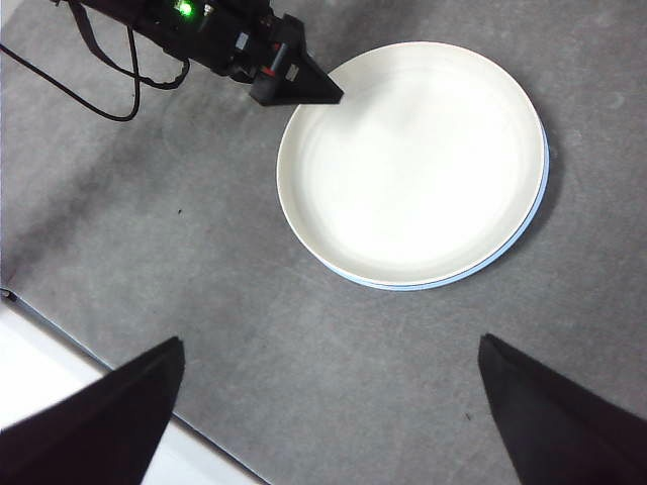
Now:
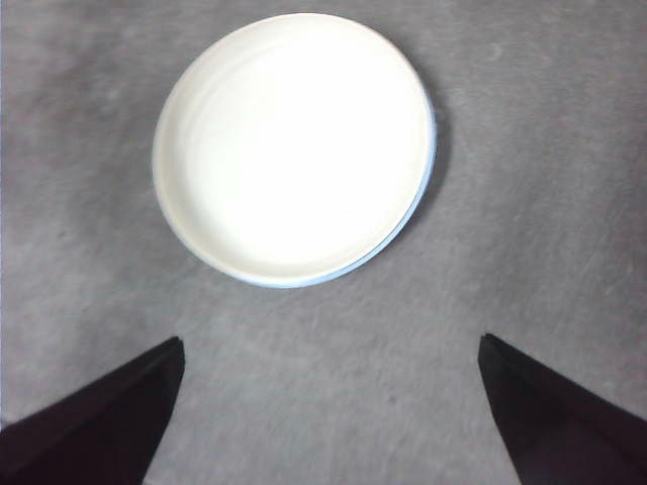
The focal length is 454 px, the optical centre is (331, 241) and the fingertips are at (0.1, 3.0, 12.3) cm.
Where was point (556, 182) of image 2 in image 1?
out of view
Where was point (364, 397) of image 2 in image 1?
[439, 408]
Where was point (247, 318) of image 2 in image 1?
[335, 313]
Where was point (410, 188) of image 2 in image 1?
[516, 217]
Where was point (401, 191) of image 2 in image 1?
[505, 218]
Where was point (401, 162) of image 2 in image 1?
[509, 191]
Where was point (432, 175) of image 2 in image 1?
[539, 208]
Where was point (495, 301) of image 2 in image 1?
[589, 341]
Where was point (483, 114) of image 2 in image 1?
[598, 158]
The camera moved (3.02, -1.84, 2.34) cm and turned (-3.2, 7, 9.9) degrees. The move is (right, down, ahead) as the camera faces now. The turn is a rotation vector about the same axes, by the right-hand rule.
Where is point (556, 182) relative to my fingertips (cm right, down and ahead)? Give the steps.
Match in image 1: out of view, so can't triangulate
Estimated depth ≈ 30.6 cm
Right of the camera ≈ 15.0 cm
Down from the camera ≈ -3.9 cm
Offset = (right, down, depth) − fingertips = (15.0, -3.9, 30.6) − (0.1, 3.0, 12.3) = (14.9, -6.9, 18.3) cm
Between the fingers? no
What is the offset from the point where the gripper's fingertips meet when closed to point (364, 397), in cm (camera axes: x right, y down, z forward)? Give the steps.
Match in image 1: (439, 408)
Lens distortion: small
Without the rotation = (439, 408) rotated by (3.2, -7, -9.9) degrees = (404, 361)
Disparity in x = 404 − 364 = 40 px
Pixels from centre = 404 − 331 = 73 px
Depth = (focal length × move right − pixels from centre × move ahead) ÷ disparity = (454 × 3.02 − 73 × 2.34) ÷ 40 = (1371.08 − 170.82) ÷ 40 = 1200.26 ÷ 40 = 30.0 cm
Right of the camera = (x − centre x) × depth ÷ focal length = (364 − 331) × 30.0 ÷ 454 = 2.2 cm
Down from the camera = (y − centre y) × depth ÷ focal length = (397 − 241) × 30.0 ÷ 454 = 10.3 cm
Offset = (right, down, depth) − fingertips = (2.2, 10.3, 30.0) − (0.1, 3.0, 12.3) = (2.1, 7.3, 17.7) cm
Between the fingers? no
